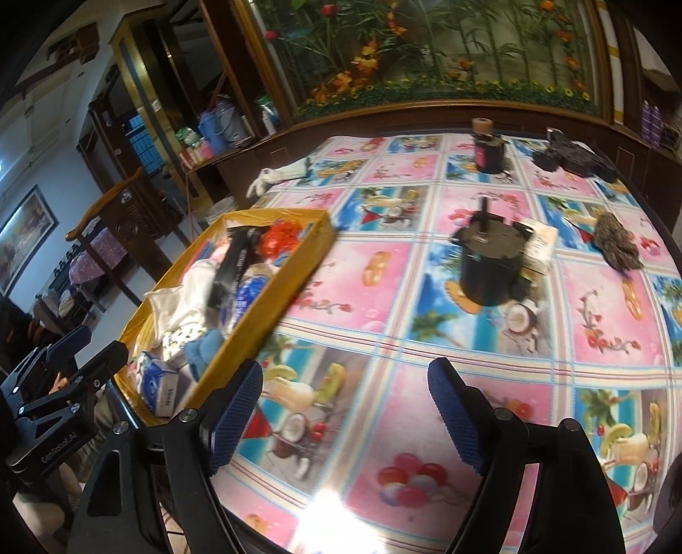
Q: farther from camera: the point at column 165, row 364 or the black cylindrical container at column 489, row 269?
A: the point at column 165, row 364
Q: farther from camera: the tablecloth at column 421, row 384 or the tan lid at column 482, row 125?
A: the tan lid
Q: farther from camera: the point at column 158, row 139 or the point at column 283, row 77?
A: the point at column 158, row 139
Q: farther from camera: the point at column 414, row 371 or the point at column 294, row 97?
A: the point at column 294, row 97
Q: Checking: how far is the point at column 158, row 139 from the black cylindrical container at column 489, row 269 (cm)?
A: roughly 256.3 centimeters
Q: The point at column 294, row 97 is how far from the tan lid at column 482, row 125 (cm)?
A: roughly 136.6 centimeters
Q: The point at column 339, row 252 — depth (cm)?
A: roughly 31.7 centimeters
Q: distance camera the point at column 235, row 285
Answer in cm.
A: roughly 29.0 centimeters
